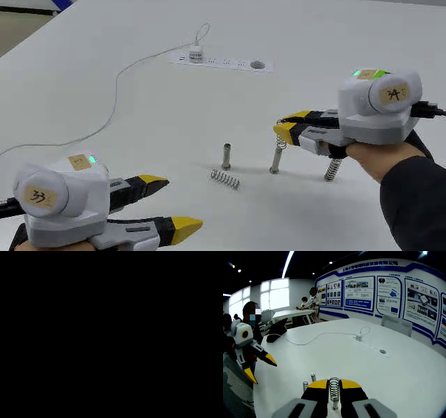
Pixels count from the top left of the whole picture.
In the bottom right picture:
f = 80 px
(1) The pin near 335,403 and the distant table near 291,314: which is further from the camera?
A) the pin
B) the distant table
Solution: B) the distant table
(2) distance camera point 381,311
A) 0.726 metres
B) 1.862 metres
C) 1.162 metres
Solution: B) 1.862 metres
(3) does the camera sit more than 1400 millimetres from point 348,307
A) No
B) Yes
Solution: B) Yes
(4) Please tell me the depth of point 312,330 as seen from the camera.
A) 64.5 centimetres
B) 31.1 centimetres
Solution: A) 64.5 centimetres
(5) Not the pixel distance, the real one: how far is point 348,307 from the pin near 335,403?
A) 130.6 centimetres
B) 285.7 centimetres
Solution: B) 285.7 centimetres
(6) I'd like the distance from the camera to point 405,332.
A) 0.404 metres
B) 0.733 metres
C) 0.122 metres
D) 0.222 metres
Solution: B) 0.733 metres
